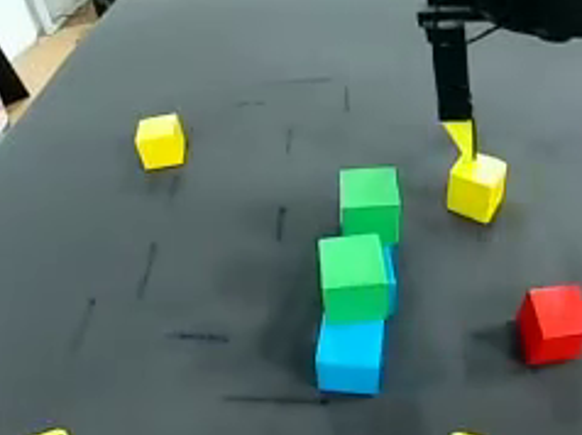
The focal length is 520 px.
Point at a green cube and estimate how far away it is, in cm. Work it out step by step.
Location: (355, 279)
Edge pixels: (350, 235), (357, 320)
Apparent size = sqrt((357 - 350)**2 + (320 - 235)**2) = 85 px
Actual size ~ 4.0 cm
Distance = focal length * actual size / apparent size = 520 * 4.0 / 85 = 24.5 cm
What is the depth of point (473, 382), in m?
0.242
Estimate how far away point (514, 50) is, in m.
0.448
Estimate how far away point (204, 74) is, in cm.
49.3
